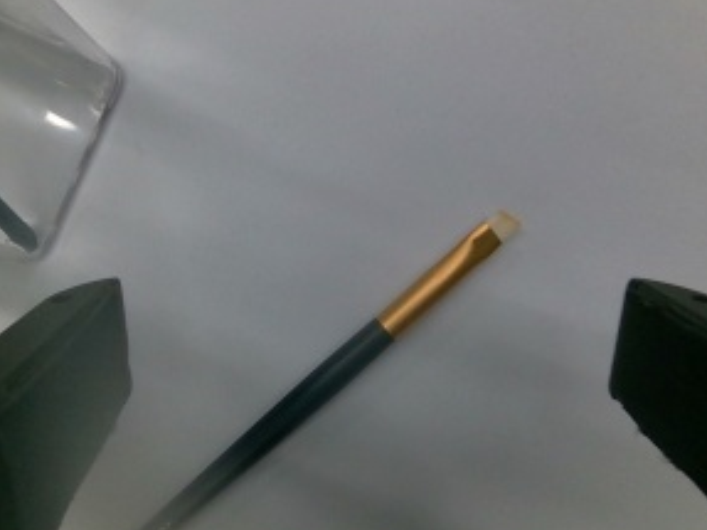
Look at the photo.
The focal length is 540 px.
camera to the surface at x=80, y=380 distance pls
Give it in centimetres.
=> Somewhere near 7.0 centimetres.
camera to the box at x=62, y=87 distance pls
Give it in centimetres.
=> Somewhere near 13.7 centimetres.
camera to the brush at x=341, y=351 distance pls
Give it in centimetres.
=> Somewhere near 13.2 centimetres.
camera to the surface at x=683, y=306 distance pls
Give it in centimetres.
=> Somewhere near 8.0 centimetres.
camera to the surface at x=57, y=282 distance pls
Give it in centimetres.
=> Somewhere near 13.6 centimetres.
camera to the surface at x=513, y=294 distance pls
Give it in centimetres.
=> Somewhere near 13.5 centimetres.
